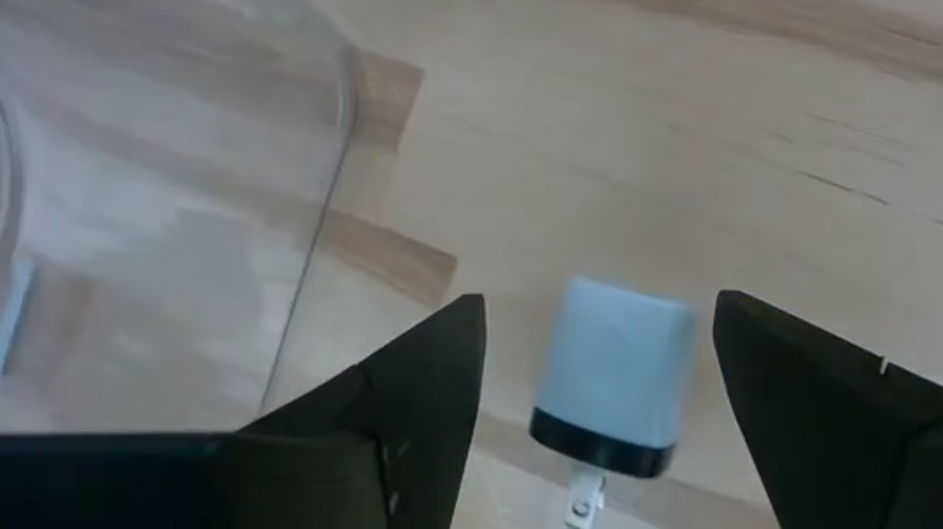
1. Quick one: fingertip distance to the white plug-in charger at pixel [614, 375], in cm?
1.2
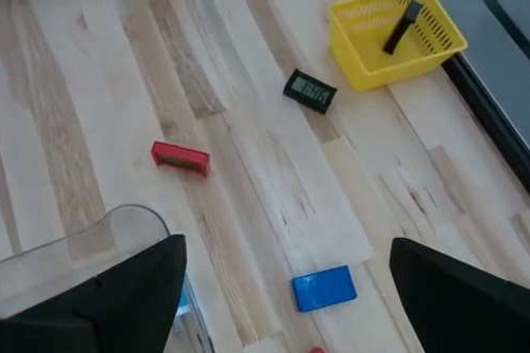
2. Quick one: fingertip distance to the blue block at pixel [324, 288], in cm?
26.8
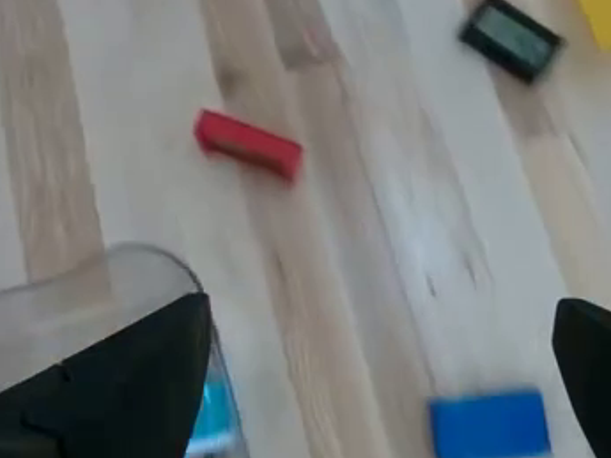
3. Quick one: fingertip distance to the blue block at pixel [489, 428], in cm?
23.7
